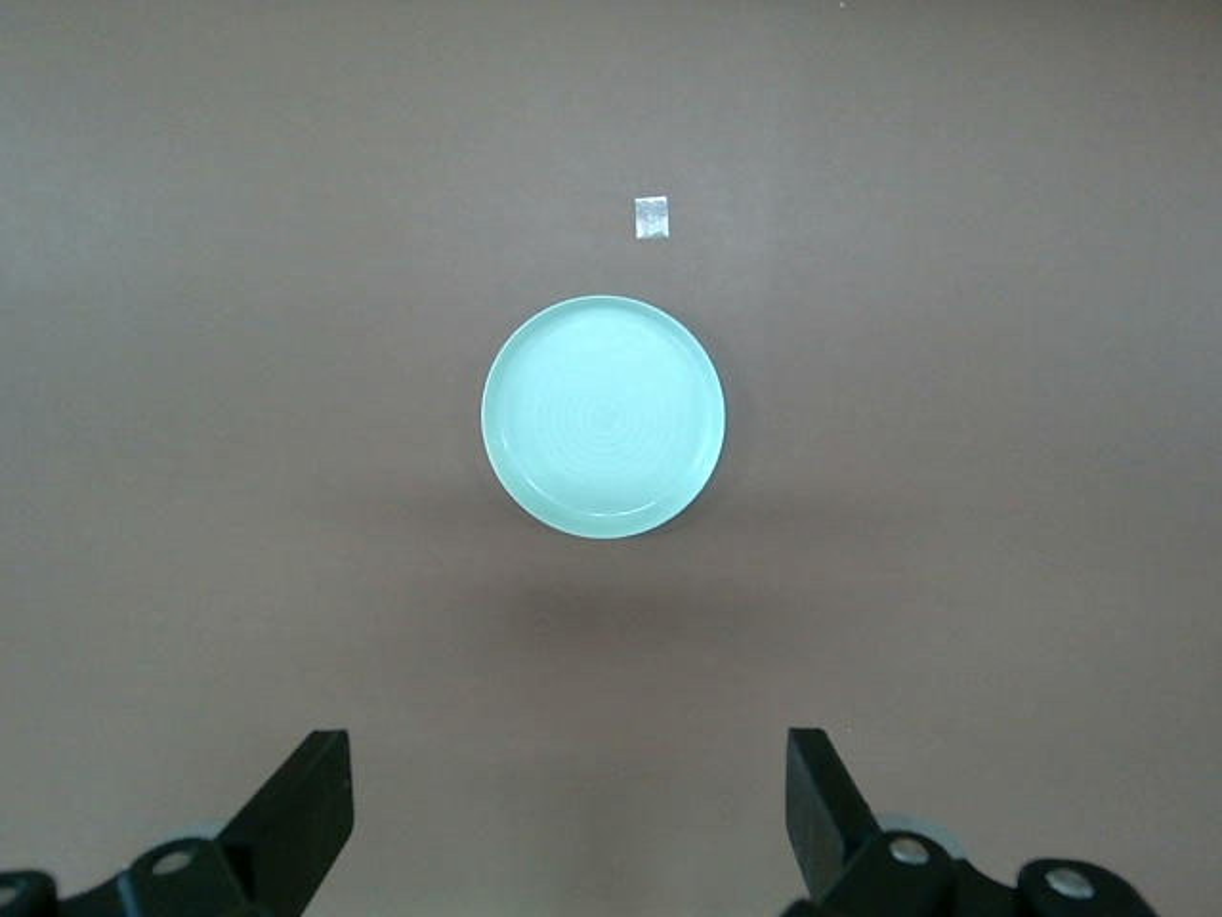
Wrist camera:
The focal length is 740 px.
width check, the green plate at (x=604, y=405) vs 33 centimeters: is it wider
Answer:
nope
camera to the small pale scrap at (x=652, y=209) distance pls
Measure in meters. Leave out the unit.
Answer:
0.543
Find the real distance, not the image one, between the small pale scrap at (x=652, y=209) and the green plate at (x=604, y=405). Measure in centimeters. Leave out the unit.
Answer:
14.9
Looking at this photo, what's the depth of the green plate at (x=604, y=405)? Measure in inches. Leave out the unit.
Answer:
22.3
